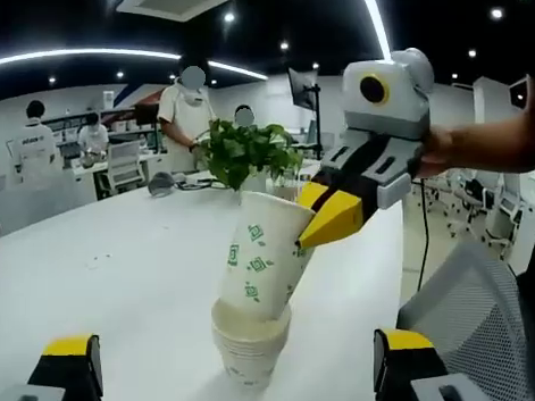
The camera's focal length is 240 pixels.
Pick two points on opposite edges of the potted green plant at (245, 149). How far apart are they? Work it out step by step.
True span ≈ 32.7 cm
Opposite edges: (206, 161), (290, 136)
Span in the image = √((290 − 206)² + (161 − 136)²) = 88 px
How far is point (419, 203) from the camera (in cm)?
331.0
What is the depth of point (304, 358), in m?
0.266
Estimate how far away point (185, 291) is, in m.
0.413
